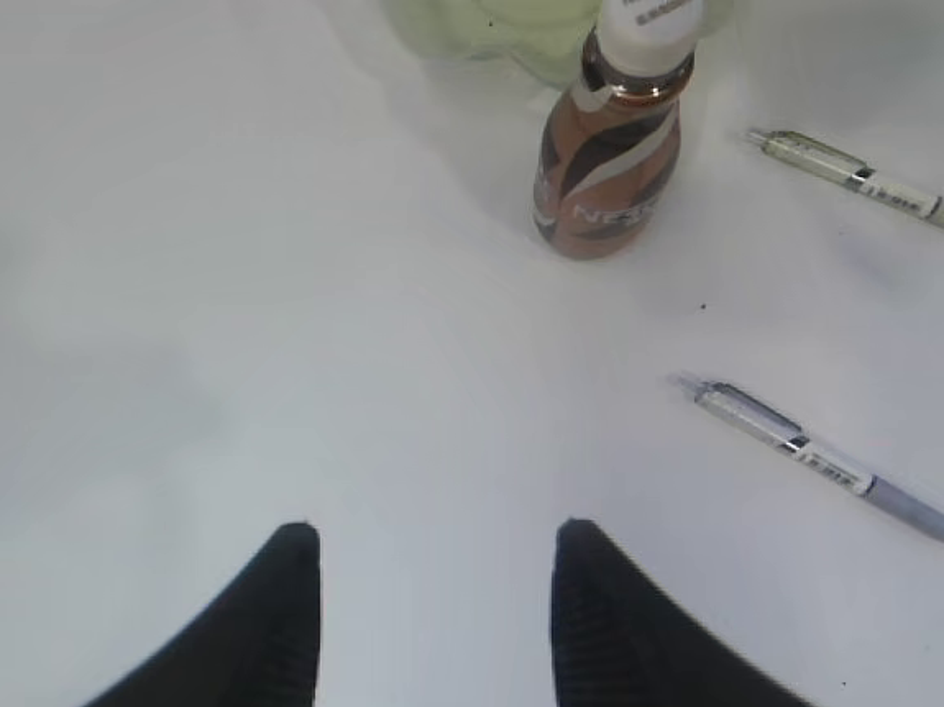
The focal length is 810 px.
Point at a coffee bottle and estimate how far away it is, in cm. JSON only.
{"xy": [613, 130], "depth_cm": 29.1}
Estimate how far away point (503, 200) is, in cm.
41.2
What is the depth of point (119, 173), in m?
0.430
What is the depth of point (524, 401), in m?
0.390
